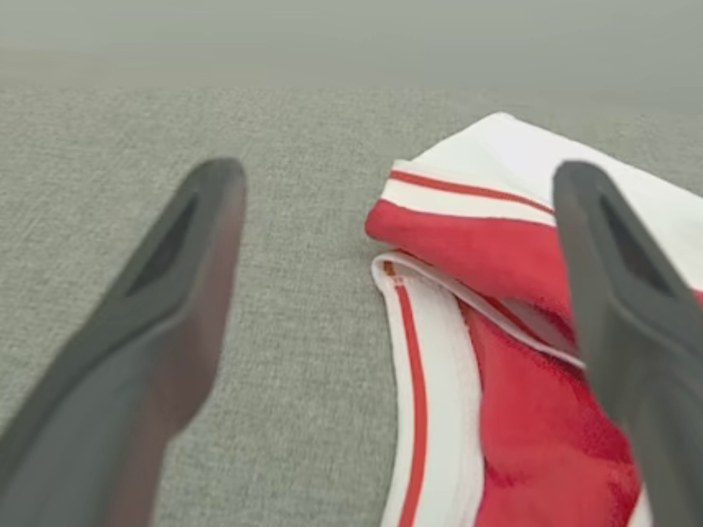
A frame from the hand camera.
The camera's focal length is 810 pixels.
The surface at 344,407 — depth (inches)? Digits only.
9.2
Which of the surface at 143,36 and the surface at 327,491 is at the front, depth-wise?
surface at 327,491
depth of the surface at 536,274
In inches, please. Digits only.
9.3
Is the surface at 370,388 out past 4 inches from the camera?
Yes
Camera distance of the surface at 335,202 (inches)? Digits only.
12.2
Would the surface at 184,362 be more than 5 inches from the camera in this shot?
No
